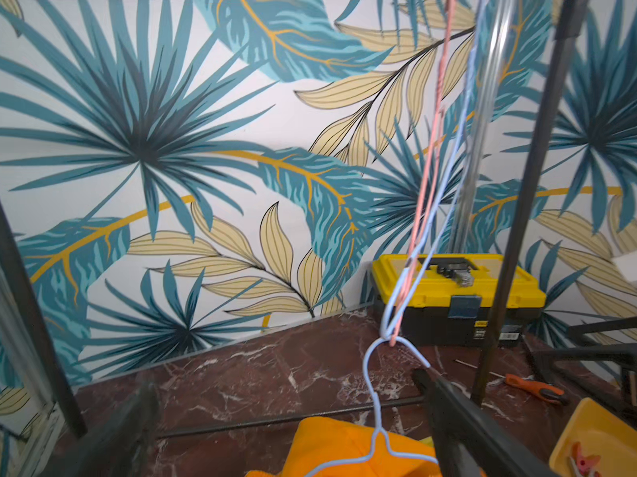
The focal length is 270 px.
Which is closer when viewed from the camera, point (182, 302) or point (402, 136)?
point (182, 302)

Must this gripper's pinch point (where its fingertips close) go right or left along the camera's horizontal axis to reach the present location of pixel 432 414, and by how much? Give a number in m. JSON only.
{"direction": "right", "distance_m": 0.047}

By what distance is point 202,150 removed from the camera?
0.55 m

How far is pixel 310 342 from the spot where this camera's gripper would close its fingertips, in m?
0.65

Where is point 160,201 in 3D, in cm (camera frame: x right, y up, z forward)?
(-34.2, 7.5, 54.5)

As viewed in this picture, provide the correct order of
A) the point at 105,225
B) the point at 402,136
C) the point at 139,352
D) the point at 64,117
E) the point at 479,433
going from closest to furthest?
the point at 479,433, the point at 64,117, the point at 105,225, the point at 139,352, the point at 402,136

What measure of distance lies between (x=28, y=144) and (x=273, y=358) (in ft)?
2.09

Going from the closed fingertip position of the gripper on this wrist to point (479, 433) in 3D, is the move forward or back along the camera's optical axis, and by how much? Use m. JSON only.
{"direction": "back", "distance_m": 0.021}

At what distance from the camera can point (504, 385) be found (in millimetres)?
625

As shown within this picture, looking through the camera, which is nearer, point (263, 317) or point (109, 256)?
point (109, 256)

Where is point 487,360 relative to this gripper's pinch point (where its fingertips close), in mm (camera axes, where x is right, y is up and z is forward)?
(251, -116, 318)

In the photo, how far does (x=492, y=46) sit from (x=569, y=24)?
0.60m

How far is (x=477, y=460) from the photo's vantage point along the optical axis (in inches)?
2.93

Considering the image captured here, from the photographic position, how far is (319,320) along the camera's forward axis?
789 millimetres

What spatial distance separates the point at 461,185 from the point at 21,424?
125.3 cm

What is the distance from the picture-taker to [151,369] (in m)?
0.62

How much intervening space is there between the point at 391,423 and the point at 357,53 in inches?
29.59

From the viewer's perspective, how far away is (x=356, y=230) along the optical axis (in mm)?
798

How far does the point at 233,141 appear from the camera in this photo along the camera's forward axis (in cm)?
57.4

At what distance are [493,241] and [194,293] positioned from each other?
0.88 metres

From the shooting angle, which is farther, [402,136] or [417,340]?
[402,136]

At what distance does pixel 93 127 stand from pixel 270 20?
39.7 cm

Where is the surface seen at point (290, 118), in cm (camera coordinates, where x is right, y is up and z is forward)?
(-6.7, 26.1, 61.4)

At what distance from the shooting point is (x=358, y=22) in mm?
614

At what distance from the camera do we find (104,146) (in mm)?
472

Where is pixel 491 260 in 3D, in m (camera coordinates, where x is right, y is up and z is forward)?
(0.449, -0.054, 0.748)

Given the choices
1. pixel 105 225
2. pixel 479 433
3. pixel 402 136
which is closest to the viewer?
pixel 479 433
